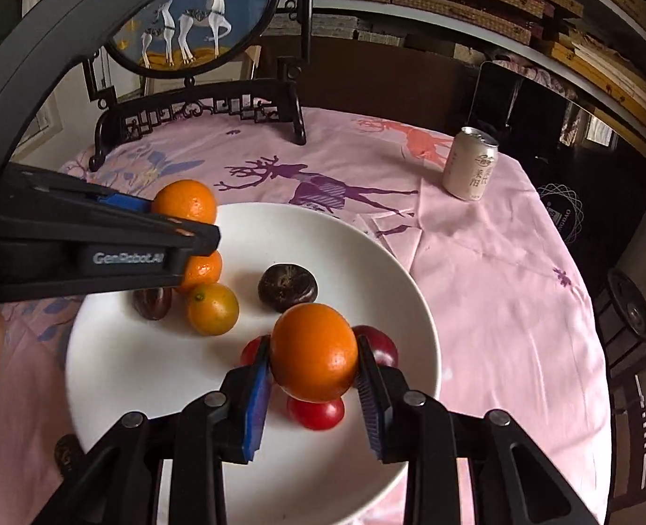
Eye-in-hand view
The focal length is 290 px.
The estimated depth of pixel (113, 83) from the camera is 907 mm.
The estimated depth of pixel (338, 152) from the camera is 406 mm.
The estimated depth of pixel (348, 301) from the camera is 217 mm.
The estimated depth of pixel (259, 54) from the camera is 953 mm.
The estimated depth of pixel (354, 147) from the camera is 425 mm.
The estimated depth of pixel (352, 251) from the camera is 232 mm.
